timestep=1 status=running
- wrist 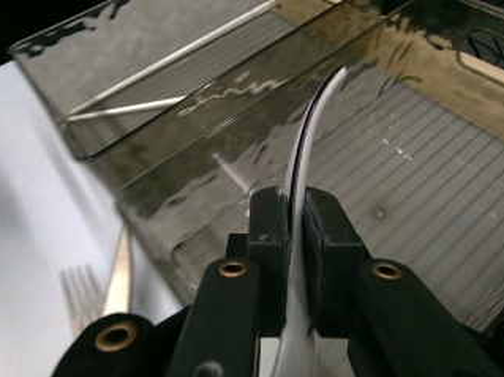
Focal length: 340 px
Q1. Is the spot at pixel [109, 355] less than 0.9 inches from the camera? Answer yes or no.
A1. No.

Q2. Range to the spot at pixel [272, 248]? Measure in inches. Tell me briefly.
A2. Roughly 3.0 inches from the viewpoint.

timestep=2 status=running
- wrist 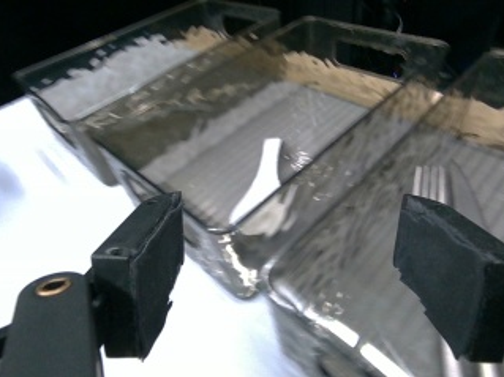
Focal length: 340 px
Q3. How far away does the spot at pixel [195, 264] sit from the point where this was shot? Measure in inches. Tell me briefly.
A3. The camera is 9.9 inches from the spot at pixel [195, 264].

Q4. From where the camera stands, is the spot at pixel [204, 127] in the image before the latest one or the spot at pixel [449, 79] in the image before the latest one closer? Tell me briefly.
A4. It's the spot at pixel [204, 127] in the image before the latest one.

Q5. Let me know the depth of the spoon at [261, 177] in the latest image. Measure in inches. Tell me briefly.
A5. Around 11.3 inches.

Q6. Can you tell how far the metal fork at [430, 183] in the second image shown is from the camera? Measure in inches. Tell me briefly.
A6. Somewhere near 10.7 inches.

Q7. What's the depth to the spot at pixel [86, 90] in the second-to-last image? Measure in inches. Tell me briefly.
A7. It's about 12.7 inches away.

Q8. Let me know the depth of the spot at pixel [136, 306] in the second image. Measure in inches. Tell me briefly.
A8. About 2.6 inches.

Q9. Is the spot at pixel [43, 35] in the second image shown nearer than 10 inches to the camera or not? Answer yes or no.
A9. No.

